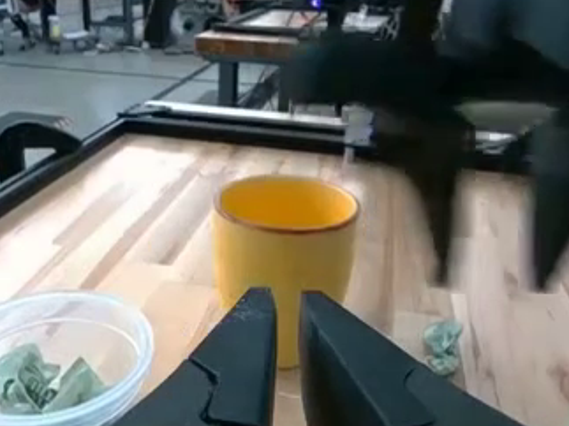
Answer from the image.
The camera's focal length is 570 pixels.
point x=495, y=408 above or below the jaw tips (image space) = below
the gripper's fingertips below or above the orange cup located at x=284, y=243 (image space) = below
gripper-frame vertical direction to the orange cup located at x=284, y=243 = down
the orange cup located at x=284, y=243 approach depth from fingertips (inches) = 7.5
